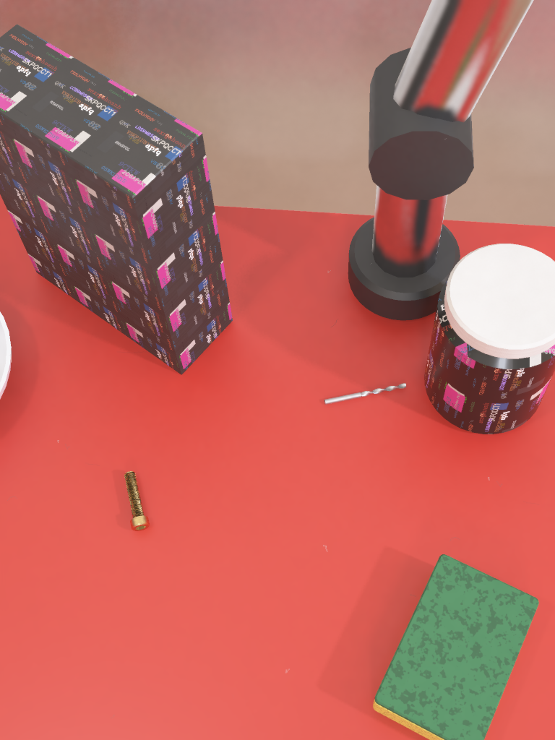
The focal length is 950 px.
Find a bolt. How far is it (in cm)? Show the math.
Pixel: (135, 503)
Opposite edges: (129, 471), (141, 530)
Apparent size = sqrt((141 - 129)^2 + (530 - 471)^2) = 60 px
Physical size: about 4.1 cm
Depth = focal length * physical size / apparent size = 950 * 4.1 / 60 = 64.9 cm
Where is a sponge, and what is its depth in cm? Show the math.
Pixel: (456, 654)
Opposite edges: (421, 735), (494, 578)
Apparent size = sqrt((494 - 421)^2 + (735 - 578)^2) = 173 px
Physical size: about 10.3 cm
Depth = focal length * physical size / apparent size = 950 * 10.3 / 173 = 56.6 cm
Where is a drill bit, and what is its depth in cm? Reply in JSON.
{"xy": [362, 394], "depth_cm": 68.0}
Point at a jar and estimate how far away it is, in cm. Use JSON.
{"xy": [493, 339], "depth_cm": 56.3}
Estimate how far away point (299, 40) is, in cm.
75.3
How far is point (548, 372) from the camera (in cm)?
60.0
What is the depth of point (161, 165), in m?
0.53
